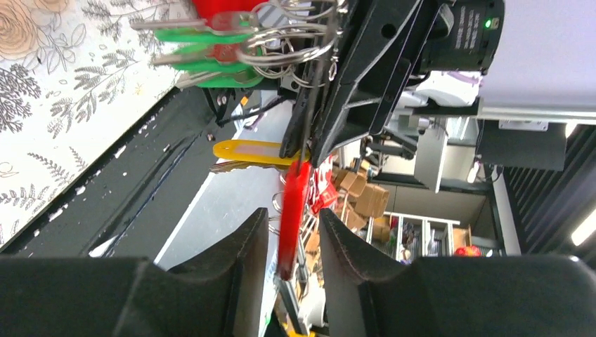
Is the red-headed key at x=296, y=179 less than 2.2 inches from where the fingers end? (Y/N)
Y.
